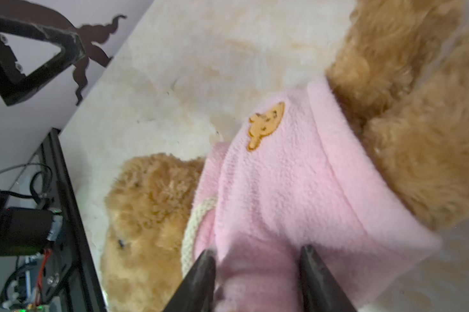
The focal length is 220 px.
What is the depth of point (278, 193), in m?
0.099
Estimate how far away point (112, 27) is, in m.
0.555
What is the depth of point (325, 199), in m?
0.090
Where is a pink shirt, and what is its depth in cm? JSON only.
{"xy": [290, 186], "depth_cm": 9.8}
